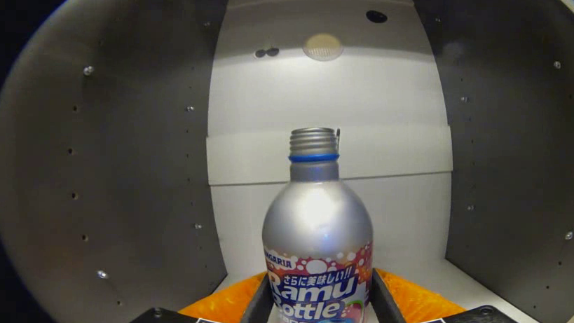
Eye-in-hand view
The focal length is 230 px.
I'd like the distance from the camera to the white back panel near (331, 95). 0.293 m
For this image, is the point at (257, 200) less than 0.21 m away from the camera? no
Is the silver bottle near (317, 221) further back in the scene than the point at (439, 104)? no
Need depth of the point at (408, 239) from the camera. 0.268 m
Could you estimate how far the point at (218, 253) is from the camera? 0.301 m
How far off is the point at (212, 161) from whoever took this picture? 0.312 m
